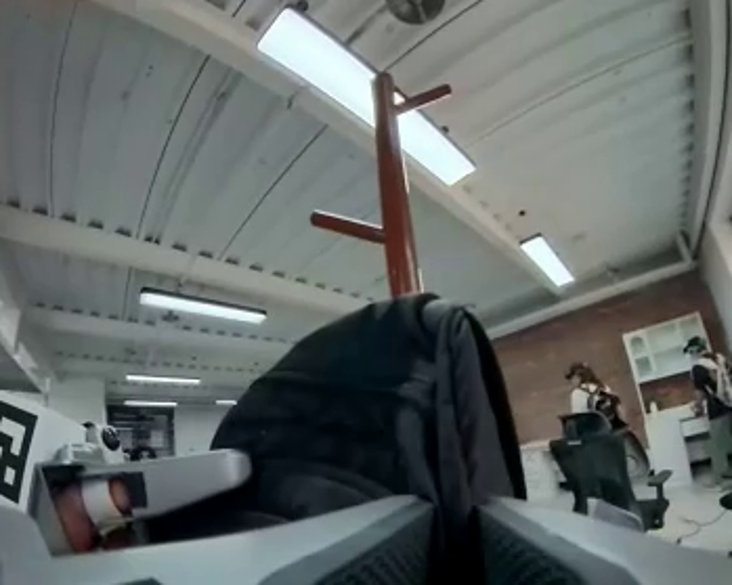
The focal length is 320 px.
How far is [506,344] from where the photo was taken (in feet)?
14.725

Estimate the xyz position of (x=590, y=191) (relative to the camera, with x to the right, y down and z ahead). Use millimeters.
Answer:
(1875, -959, 2263)

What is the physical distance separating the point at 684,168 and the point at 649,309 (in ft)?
6.841

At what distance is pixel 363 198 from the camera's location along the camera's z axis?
8.115 feet

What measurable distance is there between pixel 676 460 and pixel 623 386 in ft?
3.875

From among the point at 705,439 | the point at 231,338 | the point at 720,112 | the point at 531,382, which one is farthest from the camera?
the point at 231,338

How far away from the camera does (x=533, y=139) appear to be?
6.123ft

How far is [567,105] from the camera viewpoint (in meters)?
1.584

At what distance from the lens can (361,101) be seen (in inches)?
52.35

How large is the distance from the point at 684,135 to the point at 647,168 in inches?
17.00

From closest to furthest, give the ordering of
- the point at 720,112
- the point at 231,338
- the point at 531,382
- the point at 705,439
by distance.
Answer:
1. the point at 720,112
2. the point at 705,439
3. the point at 531,382
4. the point at 231,338

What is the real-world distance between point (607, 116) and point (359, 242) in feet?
7.340

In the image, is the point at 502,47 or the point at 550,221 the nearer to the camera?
the point at 502,47

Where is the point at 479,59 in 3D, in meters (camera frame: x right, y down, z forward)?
(0.507, -1.248, 1.430)

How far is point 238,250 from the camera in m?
3.024

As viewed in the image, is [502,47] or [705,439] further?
[705,439]

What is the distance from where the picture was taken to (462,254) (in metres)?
3.200

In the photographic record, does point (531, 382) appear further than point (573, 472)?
Yes

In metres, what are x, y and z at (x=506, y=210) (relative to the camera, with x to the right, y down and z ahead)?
(1.194, -0.756, 2.578)

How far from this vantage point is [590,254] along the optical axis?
3218mm

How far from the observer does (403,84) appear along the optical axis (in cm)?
161.0

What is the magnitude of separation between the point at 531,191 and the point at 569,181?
0.329 meters

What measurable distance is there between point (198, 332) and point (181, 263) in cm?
181.6
